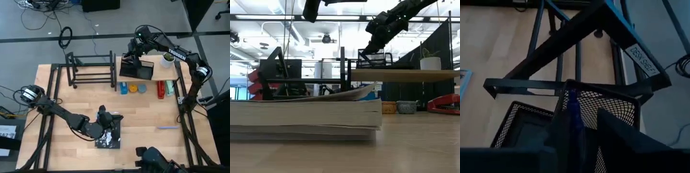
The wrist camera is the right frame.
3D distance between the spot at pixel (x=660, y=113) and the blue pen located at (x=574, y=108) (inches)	46
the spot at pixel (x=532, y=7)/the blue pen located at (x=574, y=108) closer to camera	blue pen located at (x=574, y=108)
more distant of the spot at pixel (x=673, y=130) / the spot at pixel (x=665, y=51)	spot at pixel (x=665, y=51)
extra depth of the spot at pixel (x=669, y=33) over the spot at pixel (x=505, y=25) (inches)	40
